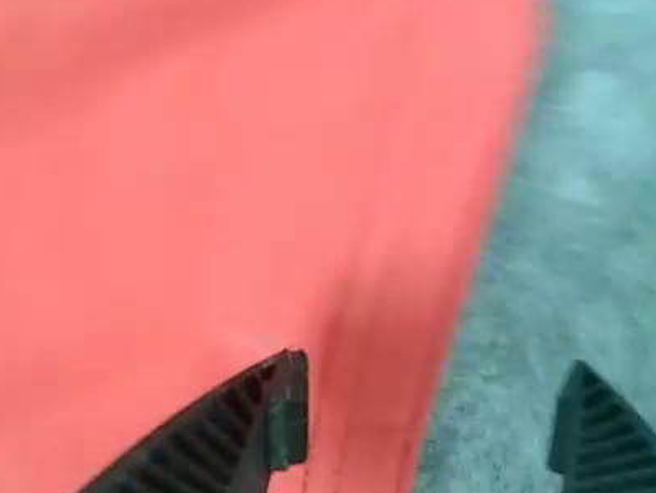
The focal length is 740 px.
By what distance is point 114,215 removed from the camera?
0.145m

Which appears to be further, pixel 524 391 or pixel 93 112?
pixel 524 391

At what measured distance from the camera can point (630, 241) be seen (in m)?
0.170

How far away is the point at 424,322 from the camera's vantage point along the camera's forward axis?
0.516 feet

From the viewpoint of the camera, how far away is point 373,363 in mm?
158

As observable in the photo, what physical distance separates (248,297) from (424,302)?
0.121 feet

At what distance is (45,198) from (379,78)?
0.068m

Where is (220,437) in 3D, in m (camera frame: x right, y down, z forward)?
(-0.016, 0.028, 0.108)

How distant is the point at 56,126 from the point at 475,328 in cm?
9.8

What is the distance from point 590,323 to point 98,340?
11.1cm

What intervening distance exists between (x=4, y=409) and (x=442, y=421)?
0.095m

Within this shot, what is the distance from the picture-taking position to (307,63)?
0.467 feet

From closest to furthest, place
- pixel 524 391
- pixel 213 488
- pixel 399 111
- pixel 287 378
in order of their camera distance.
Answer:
1. pixel 213 488
2. pixel 287 378
3. pixel 399 111
4. pixel 524 391

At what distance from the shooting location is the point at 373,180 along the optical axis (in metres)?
0.149

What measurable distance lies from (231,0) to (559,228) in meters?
0.086

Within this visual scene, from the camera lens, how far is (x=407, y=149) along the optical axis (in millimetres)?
149

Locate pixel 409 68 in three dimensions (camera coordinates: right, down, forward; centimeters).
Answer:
(1.6, -3.5, 14.5)

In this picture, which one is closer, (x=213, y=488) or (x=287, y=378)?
(x=213, y=488)

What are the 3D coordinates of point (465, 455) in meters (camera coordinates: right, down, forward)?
(0.033, 0.051, 0.178)

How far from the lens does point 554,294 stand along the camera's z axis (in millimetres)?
171

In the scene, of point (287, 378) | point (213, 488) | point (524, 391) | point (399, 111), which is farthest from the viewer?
point (524, 391)

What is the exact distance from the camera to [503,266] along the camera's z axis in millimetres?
167
